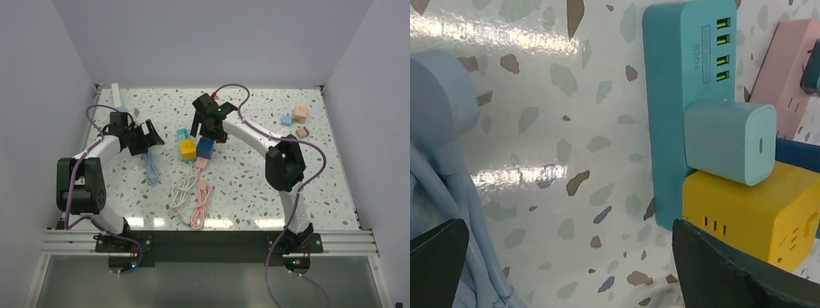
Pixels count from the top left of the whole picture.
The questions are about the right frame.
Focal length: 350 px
The axial distance from the jaws to the yellow cube seen at 754,210 is 24mm.
The sideways correction needed to align the end effector with the yellow cube seen at 754,210 is 95mm to the right.
